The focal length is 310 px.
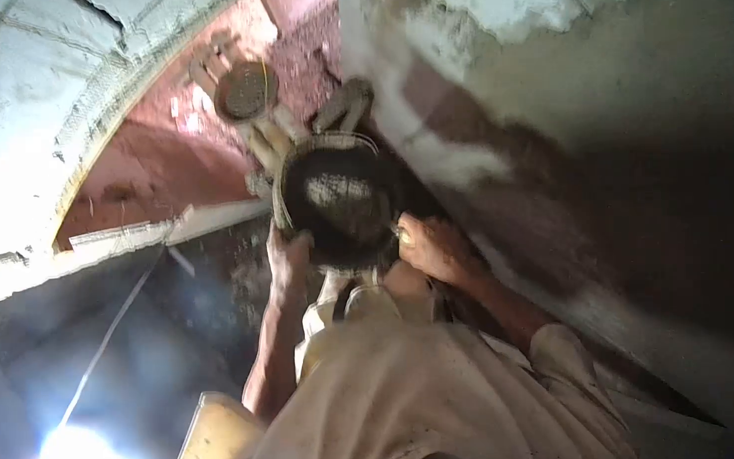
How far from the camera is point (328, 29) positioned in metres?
2.551

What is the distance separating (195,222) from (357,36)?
37.37 inches

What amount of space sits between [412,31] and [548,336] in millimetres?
781

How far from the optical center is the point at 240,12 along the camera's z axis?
232.9 cm

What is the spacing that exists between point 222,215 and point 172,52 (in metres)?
0.888

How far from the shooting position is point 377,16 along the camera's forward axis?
2.515 feet

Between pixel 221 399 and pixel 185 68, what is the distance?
1600 millimetres

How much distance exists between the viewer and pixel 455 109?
0.924 metres

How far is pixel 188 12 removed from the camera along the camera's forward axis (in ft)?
1.007

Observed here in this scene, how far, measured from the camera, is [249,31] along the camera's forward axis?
7.910 feet

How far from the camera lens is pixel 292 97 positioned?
253.4cm

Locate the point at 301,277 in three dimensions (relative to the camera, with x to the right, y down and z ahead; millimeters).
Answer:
(-95, 70, 435)

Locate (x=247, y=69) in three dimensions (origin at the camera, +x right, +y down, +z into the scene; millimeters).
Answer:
(-514, -691, 1118)

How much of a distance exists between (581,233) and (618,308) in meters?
0.462

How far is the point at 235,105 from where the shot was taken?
1136mm

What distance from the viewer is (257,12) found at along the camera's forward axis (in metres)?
2.264

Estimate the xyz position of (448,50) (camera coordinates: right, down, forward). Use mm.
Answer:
(210, -451, 658)
